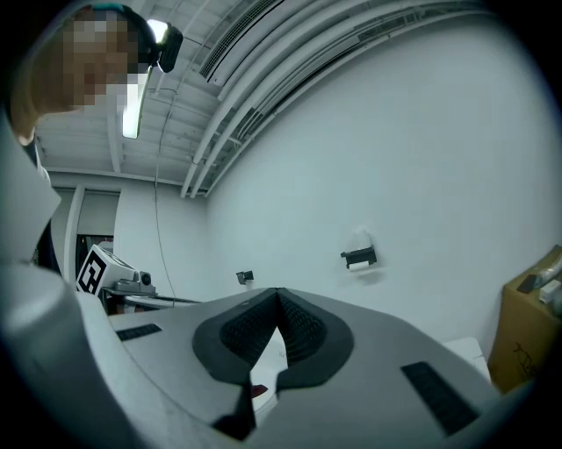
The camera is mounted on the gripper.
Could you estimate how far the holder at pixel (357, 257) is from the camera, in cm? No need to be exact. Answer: About 70 centimetres from the camera.
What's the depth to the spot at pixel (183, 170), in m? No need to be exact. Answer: Around 2.05 metres.
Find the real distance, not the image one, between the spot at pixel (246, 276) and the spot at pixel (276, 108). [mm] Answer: 1832 millimetres
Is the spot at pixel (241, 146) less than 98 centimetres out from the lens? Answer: No
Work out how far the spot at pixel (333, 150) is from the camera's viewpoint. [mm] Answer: I'd say 841 millimetres.
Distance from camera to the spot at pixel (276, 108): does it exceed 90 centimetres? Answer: Yes
